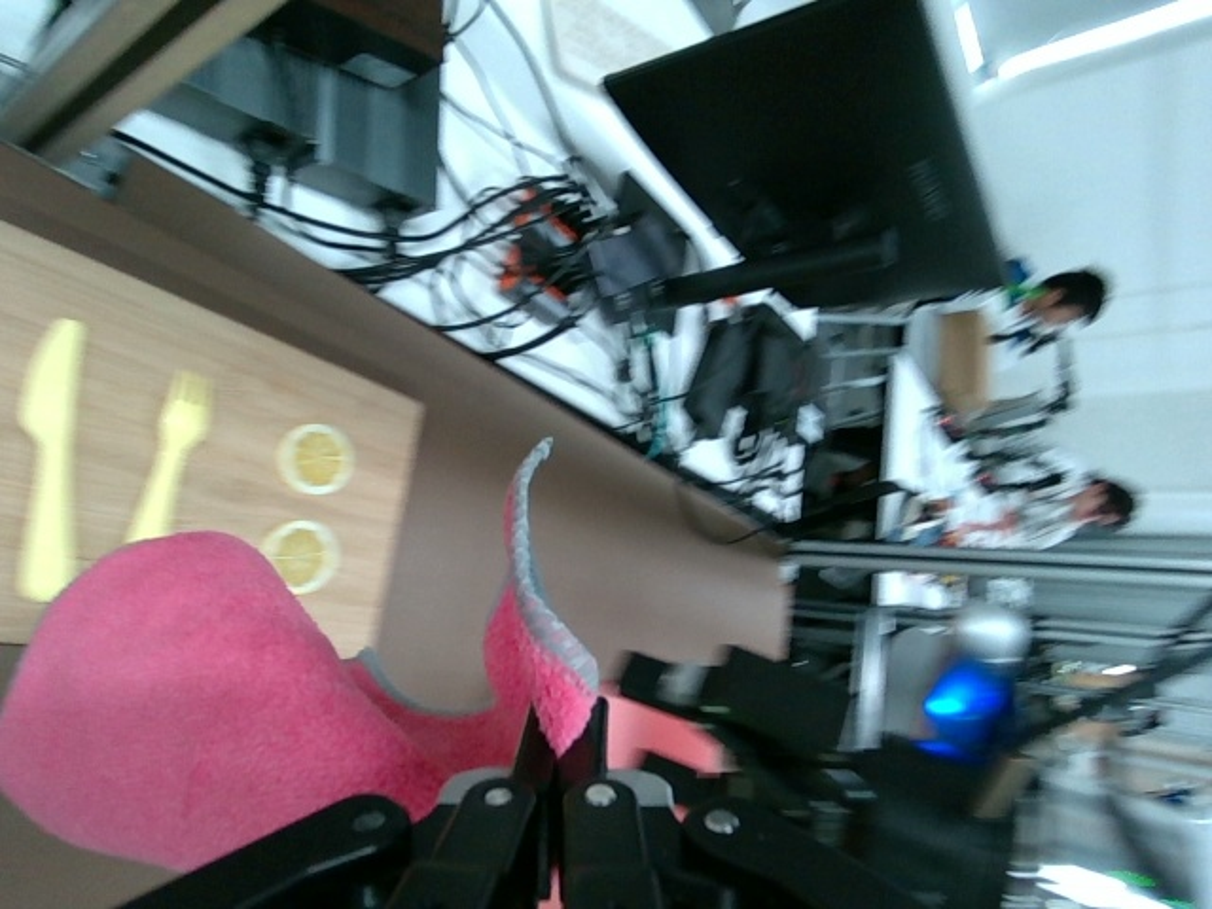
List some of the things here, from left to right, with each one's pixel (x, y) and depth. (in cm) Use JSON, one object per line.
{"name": "yellow knife", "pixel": [46, 565], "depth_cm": 45.6}
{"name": "wooden board", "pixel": [139, 336], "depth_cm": 50.2}
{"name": "yellow fork", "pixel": [186, 413], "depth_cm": 52.6}
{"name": "lemon slice", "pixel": [305, 553], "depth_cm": 59.9}
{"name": "lemon slice", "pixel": [313, 459], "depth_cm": 60.6}
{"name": "white keyboard", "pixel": [591, 40], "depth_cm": 94.3}
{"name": "black monitor", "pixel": [824, 141], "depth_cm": 77.9}

